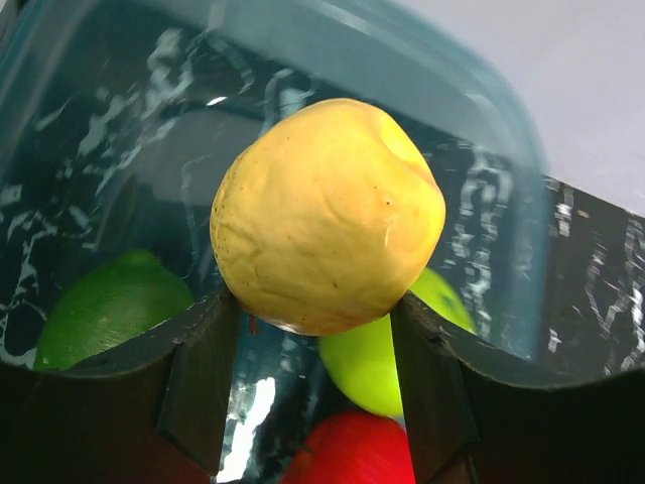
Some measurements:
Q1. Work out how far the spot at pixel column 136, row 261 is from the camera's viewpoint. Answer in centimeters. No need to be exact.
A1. Roughly 18cm

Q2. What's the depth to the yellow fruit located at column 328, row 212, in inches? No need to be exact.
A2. Roughly 4in

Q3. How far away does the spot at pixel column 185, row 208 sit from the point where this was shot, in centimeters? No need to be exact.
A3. Roughly 23cm

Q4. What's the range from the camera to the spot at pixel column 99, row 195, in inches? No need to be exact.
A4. Roughly 8in

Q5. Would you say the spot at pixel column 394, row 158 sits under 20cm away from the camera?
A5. Yes

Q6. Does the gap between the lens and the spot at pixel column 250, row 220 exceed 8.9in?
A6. No

